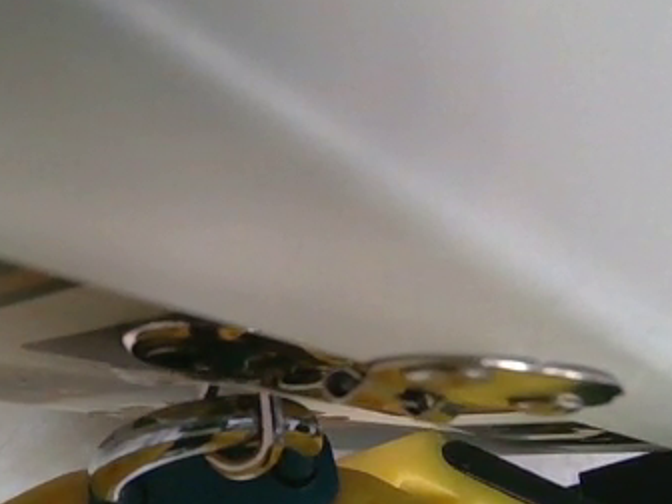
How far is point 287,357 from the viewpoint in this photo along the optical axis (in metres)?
0.07

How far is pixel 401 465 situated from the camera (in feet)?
0.39

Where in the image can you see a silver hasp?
(463, 385)

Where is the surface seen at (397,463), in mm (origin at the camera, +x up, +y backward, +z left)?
(-31, -119, -9)

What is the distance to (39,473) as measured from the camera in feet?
0.49

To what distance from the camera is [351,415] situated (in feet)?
0.31

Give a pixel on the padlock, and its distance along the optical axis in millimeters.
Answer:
(213, 495), 77 millimeters

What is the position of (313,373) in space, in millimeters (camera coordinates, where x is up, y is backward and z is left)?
(-11, -74, 2)

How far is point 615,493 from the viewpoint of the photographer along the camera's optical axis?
0.520ft

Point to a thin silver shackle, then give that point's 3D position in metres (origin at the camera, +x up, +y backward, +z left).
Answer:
(219,435), at (-0.018, -0.077, 0.012)

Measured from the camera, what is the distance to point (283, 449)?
0.263ft

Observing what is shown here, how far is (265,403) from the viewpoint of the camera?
3.14 inches

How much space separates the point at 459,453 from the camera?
126 millimetres
